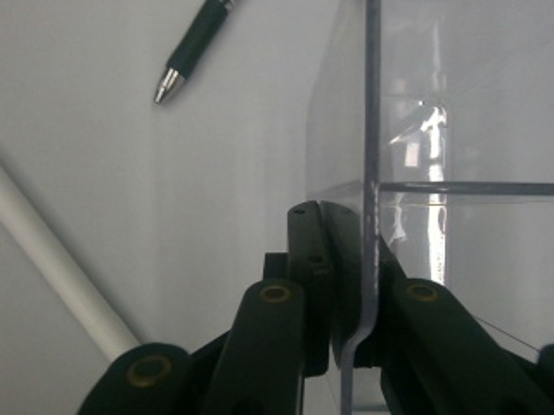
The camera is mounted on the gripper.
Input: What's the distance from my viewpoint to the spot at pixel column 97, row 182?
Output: 173 mm
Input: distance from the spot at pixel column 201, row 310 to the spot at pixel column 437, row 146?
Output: 141 mm
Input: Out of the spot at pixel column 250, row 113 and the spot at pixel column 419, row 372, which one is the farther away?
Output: the spot at pixel column 250, row 113
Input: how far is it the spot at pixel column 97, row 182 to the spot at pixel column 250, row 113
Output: 77 mm
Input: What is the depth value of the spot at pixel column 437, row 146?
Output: 189 mm
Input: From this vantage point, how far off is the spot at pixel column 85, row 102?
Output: 175 mm
